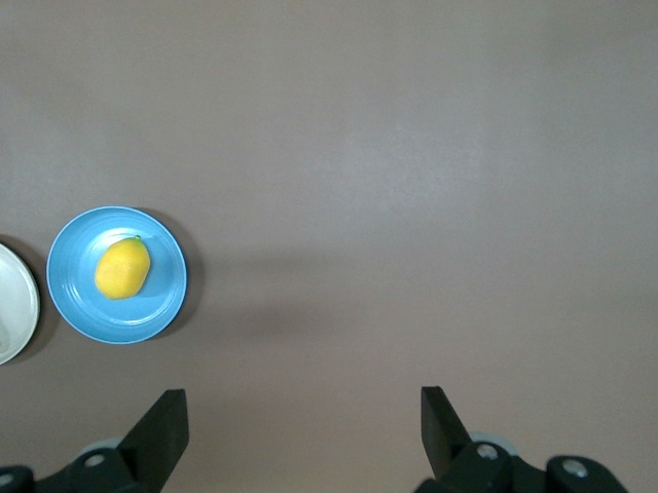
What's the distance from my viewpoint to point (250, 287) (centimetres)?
58.4 cm.
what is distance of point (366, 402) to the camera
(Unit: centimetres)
59.9 cm.
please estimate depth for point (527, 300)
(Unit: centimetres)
58.4 cm.
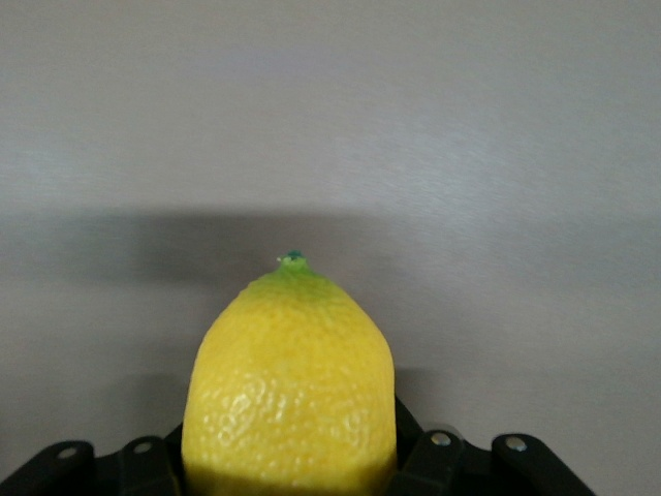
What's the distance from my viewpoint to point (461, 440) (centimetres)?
11.1 cm.
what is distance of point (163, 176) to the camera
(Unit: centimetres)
16.3 cm.
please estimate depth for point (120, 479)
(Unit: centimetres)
9.4 cm.
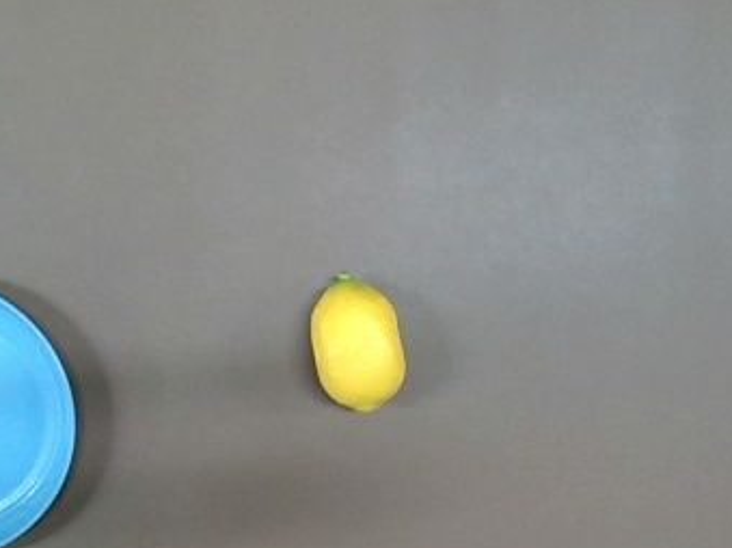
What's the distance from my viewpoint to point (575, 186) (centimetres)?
58.5 cm.
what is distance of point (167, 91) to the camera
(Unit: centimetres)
59.1 cm.
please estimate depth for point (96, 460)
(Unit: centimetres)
59.4 cm.
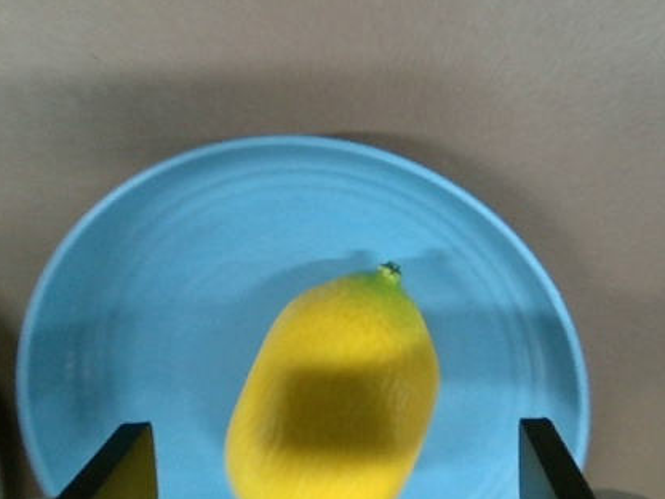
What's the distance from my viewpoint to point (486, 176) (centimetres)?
21.4 cm.
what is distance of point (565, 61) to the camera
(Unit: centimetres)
19.9 cm.
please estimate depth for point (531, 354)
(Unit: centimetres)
21.5 cm.
